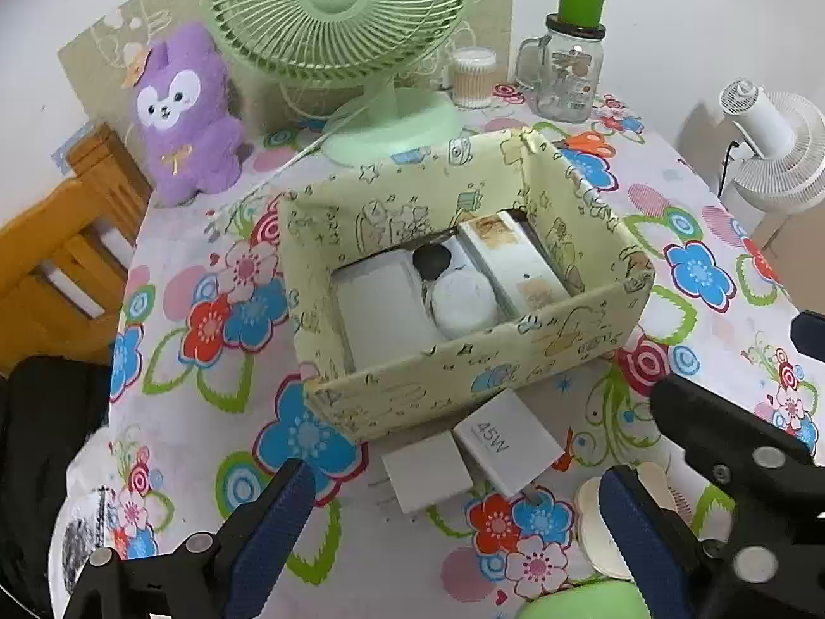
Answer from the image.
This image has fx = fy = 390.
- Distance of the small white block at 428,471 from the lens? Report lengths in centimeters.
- Somewhere near 22.3 cm.
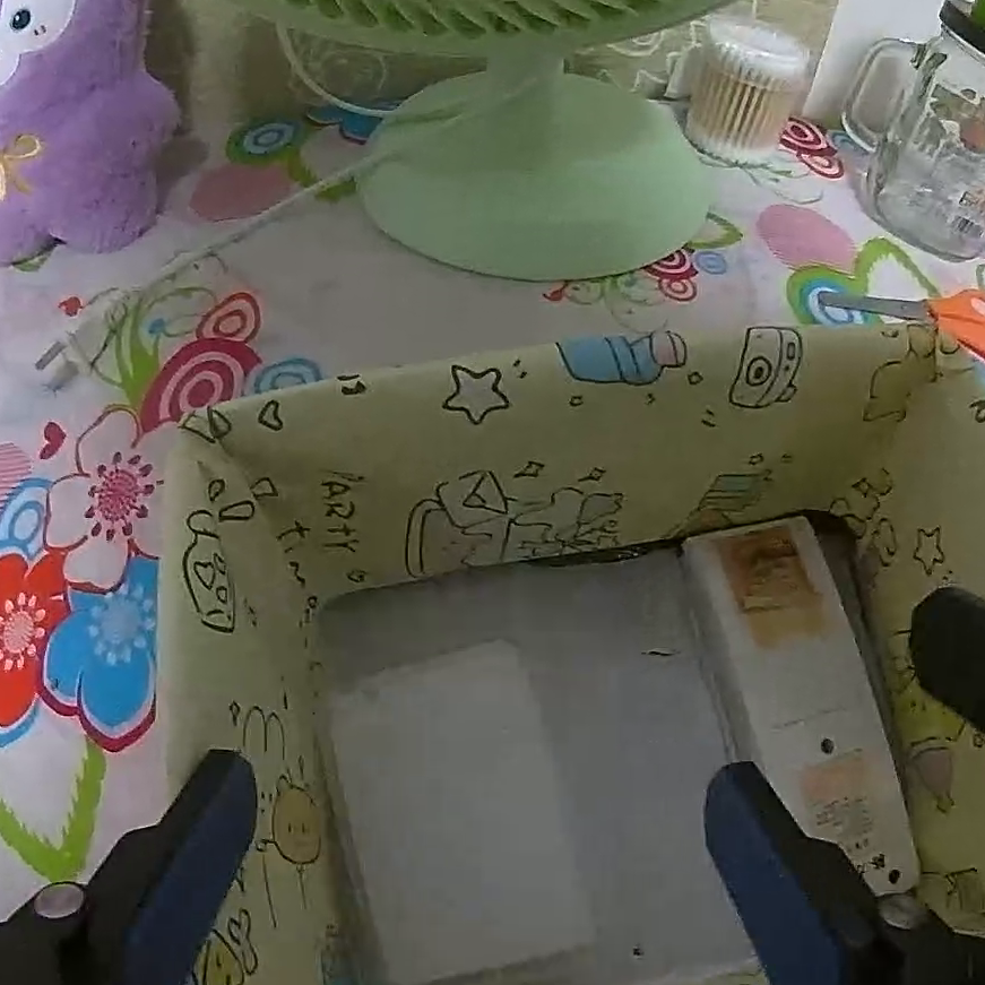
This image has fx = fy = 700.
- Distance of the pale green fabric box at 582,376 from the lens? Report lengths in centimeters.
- Somewhere near 13.7 cm.
